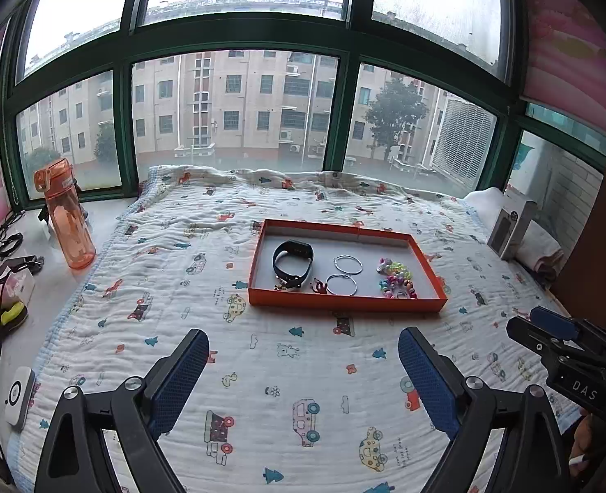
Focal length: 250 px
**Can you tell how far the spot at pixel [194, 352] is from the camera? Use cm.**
roughly 9 centimeters

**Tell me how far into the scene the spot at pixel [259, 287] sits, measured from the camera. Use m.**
roughly 0.37 meters

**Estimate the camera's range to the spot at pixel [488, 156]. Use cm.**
roughly 71 centimeters

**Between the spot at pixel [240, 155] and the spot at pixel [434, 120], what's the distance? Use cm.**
roughly 61 centimeters

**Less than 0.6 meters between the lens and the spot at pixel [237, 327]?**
yes

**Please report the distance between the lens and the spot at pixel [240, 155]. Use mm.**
roughly 660 millimeters

